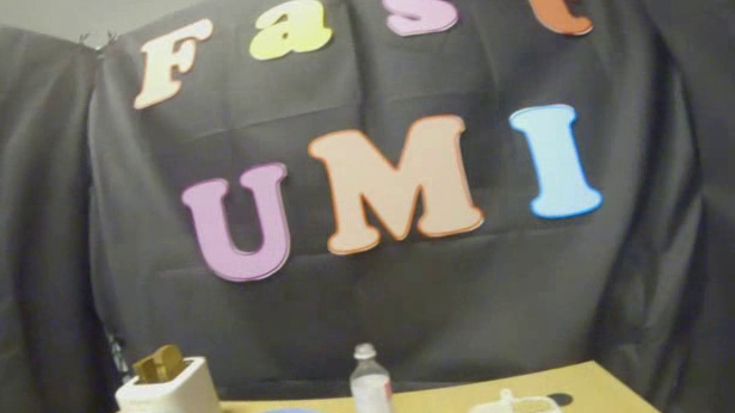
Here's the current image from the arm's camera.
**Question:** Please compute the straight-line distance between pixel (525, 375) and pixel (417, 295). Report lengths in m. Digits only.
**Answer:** 0.325

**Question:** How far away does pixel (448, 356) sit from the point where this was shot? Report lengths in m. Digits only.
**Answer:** 0.825

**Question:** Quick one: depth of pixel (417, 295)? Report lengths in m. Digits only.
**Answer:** 0.875

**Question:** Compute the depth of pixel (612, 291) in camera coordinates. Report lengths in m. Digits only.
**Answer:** 0.750

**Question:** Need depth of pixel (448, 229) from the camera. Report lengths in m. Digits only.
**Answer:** 0.881

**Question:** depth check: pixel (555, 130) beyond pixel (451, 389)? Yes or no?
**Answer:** Yes.

